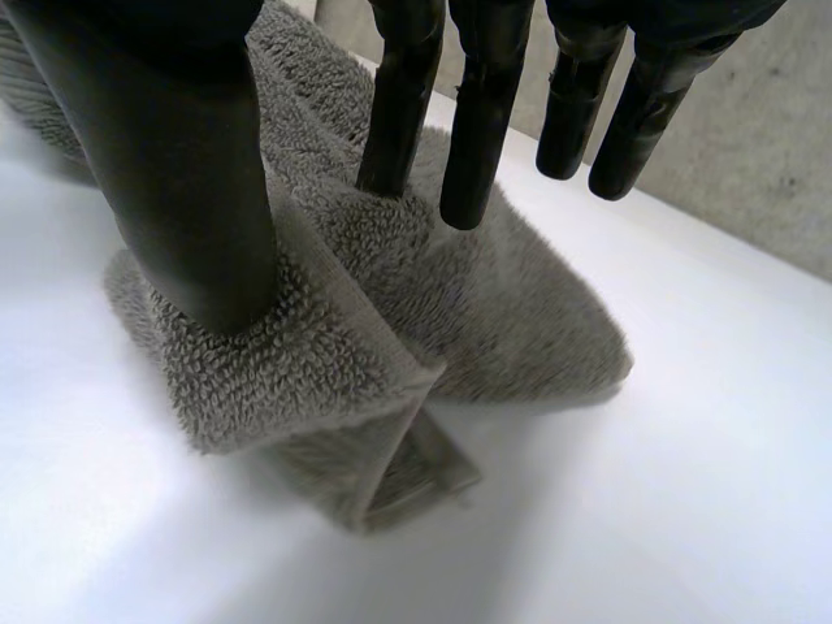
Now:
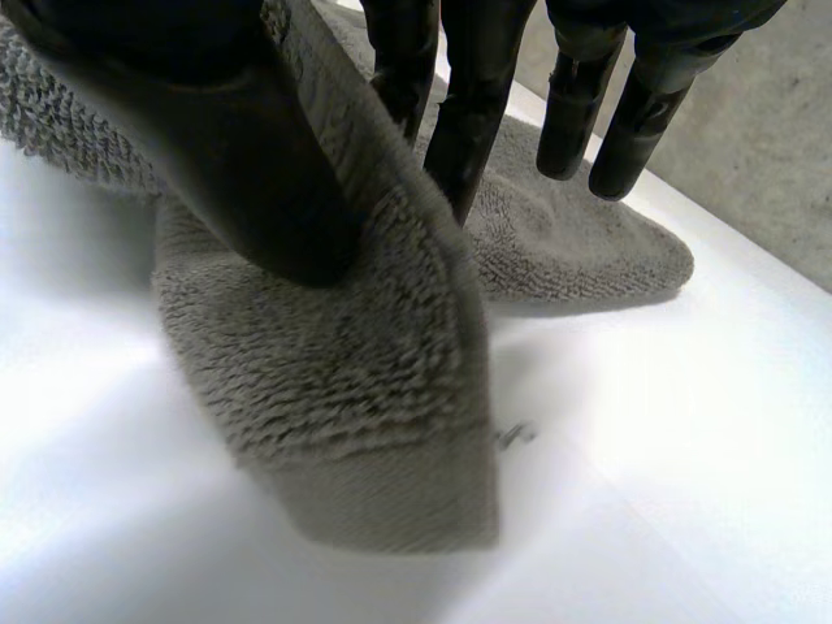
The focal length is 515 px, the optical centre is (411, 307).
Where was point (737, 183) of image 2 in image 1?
[695, 176]
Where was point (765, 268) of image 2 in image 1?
[736, 256]
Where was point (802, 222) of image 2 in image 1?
[762, 205]
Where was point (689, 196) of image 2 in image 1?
[652, 194]
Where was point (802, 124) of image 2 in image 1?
[746, 113]
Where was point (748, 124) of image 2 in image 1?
[695, 119]
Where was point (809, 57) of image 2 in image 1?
[740, 51]
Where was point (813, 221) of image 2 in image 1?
[772, 203]
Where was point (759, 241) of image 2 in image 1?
[725, 228]
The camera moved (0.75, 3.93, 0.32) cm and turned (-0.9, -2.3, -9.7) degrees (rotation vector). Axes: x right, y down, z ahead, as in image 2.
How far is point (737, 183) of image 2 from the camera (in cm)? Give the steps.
In image 1: (695, 176)
Lens distortion: small
Without the rotation = (695, 176) rotated by (0.9, 2.3, 9.7) degrees = (743, 217)
Shift in y = 217 - 183 = 34 px
Pixels from centre = 217 - 307 = -90 px
Depth = (focal length * move down - pixels from centre * move ahead) / shift = (515 * 3.93 - (-90) * 0.32) / 34 = (2023.95 - (-28.8)) / 34 = 2052.75 / 34 = 60.4 cm
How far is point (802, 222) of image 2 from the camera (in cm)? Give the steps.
In image 1: (762, 205)
Lens distortion: small
Without the rotation = (762, 205) rotated by (0.9, 2.3, 9.7) degrees = (807, 258)
Shift in y = 258 - 222 = 36 px
Pixels from centre = 258 - 307 = -49 px
Depth = (focal length * move down - pixels from centre * move ahead) / shift = (515 * 3.93 - (-49) * 0.32) / 36 = (2023.95 - (-15.68)) / 36 = 2039.63 / 36 = 56.7 cm
